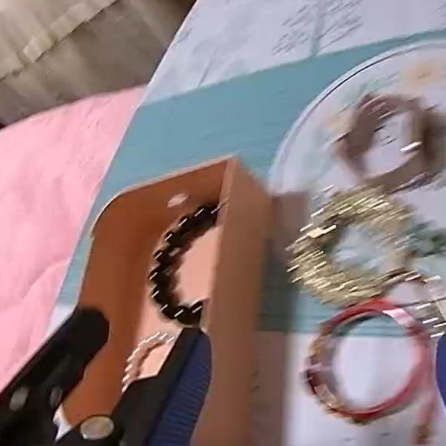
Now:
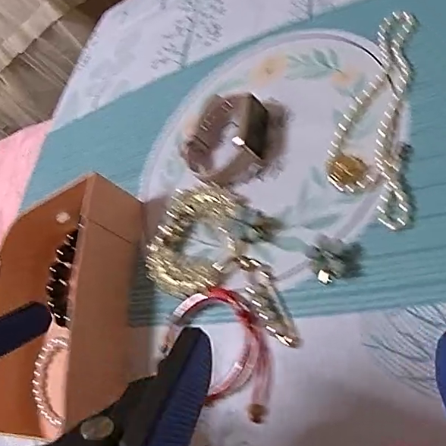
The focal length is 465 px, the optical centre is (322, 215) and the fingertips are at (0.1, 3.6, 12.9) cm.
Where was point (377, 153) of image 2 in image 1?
out of view
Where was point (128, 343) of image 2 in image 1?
[257, 349]
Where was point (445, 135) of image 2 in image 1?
out of view
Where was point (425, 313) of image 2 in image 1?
out of view
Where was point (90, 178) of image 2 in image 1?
[229, 162]
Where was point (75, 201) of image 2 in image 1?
[202, 184]
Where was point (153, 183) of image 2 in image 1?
[288, 177]
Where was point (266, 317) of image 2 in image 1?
[435, 334]
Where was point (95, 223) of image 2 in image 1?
[232, 213]
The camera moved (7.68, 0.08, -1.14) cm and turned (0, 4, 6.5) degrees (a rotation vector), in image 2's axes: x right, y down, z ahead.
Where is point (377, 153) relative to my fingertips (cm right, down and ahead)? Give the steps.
In image 1: out of view, so can't triangulate
Estimated depth ≈ 24.9 cm
Right of the camera = (x - centre x) · depth / focal length = (377 - 322) · 24.9 / 465 = 2.9 cm
Down from the camera = (y - centre y) · depth / focal length = (153 - 215) · 24.9 / 465 = -3.3 cm
From the fingertips = (right, down, depth) - fingertips = (2.9, -3.3, 24.9) - (0.1, 3.6, 12.9) = (2.8, -6.9, 12.0) cm
Between the fingers? no
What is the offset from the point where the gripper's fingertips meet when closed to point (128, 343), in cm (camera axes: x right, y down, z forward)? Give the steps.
In image 1: (257, 349)
Lens distortion: too large to triangulate
Estimated depth ≈ 27.3 cm
Right of the camera ≈ -12.5 cm
Down from the camera ≈ 8.2 cm
From the fingertips = (right, down, depth) - fingertips = (-12.5, 8.2, 27.3) - (0.1, 3.6, 12.9) = (-12.6, 4.6, 14.4) cm
Between the fingers? no
